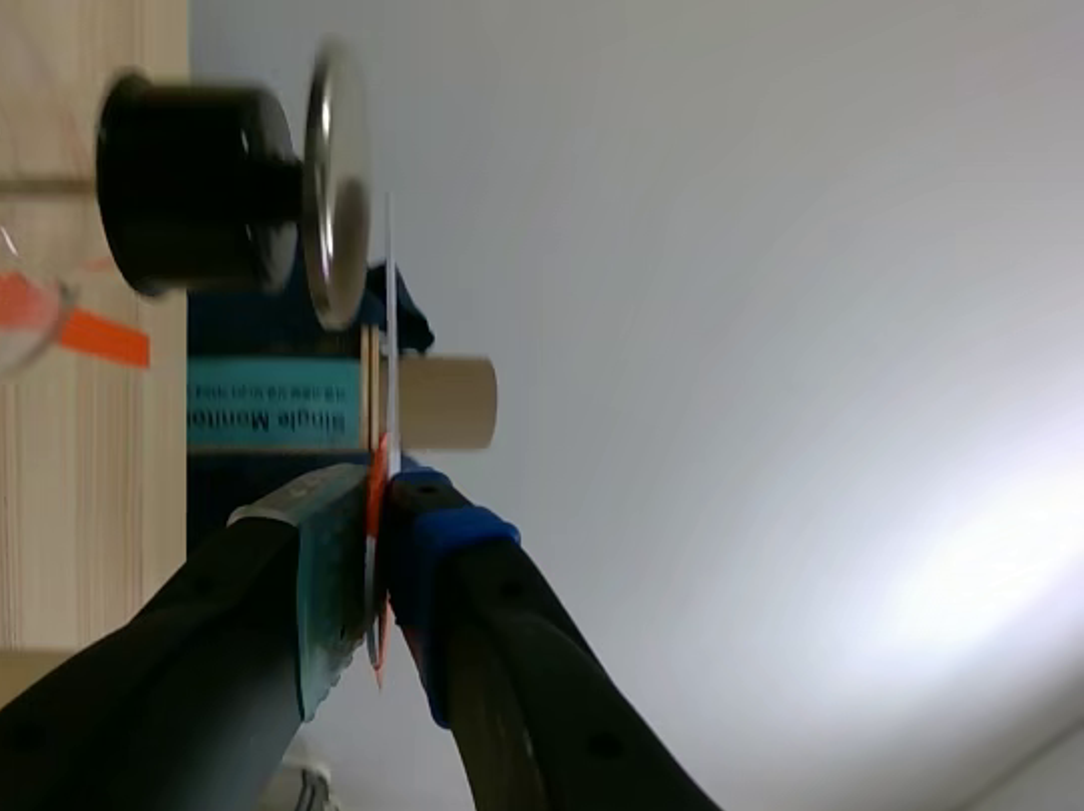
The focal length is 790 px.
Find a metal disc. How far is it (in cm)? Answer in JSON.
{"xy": [337, 149], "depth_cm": 12.6}
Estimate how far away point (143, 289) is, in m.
0.139
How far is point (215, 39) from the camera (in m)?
0.805
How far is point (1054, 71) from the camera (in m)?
0.816
